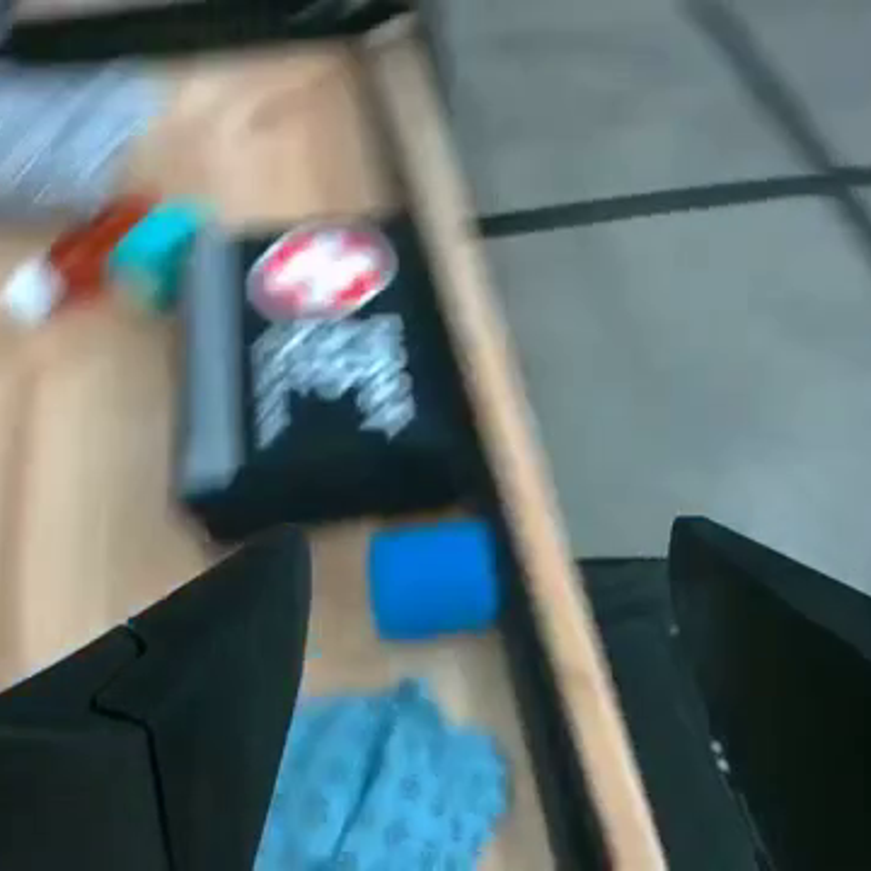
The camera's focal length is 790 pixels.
gripper pushed 8 centimetres where it points... still short of the blue tub located at x=434, y=581?
=> yes
For alignment with the blue tub located at x=434, y=581, is a rightward move of the end effector required?
=> no
State the up/down offset of the blue tub located at x=434, y=581 from the gripper's pointing line in the gripper frame.
=> 12.5 centimetres down in the tool frame.
